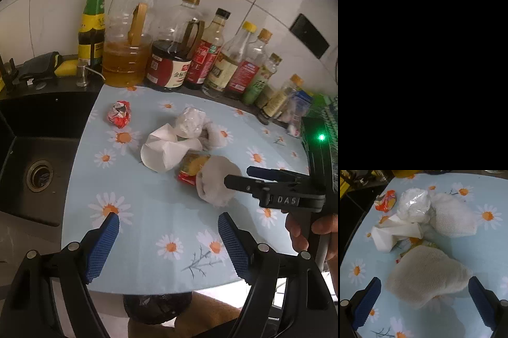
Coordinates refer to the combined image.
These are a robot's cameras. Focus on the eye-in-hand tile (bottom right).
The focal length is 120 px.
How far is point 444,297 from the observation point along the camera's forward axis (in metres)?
0.162

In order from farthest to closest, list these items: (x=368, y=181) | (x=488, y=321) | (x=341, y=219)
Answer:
(x=341, y=219) → (x=368, y=181) → (x=488, y=321)

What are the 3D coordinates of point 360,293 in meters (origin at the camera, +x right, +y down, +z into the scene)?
(-0.049, 0.032, 0.083)

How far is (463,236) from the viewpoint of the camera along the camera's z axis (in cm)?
18.1

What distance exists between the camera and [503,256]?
5.78 inches

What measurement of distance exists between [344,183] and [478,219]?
0.700 metres

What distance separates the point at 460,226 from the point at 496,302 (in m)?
0.116

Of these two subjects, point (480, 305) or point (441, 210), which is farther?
point (441, 210)

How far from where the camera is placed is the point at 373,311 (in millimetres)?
195

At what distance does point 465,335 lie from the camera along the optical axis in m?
0.131

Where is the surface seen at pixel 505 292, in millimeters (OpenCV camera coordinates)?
(109, 54, 130)

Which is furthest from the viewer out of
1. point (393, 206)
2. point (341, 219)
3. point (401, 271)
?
point (341, 219)

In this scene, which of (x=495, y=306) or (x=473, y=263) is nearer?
(x=495, y=306)

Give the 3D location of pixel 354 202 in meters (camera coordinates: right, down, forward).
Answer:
(-0.410, -0.292, 0.575)

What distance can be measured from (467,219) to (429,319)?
6.09 inches

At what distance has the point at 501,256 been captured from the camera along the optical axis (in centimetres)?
14.8

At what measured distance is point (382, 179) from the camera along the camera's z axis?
351mm

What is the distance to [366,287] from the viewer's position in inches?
3.57

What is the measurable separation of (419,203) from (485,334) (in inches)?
8.02

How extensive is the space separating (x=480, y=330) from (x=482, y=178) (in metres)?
0.282

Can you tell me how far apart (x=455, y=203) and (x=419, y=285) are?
0.402 feet

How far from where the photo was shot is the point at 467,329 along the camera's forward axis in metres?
0.133

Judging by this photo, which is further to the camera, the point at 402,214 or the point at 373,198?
the point at 373,198
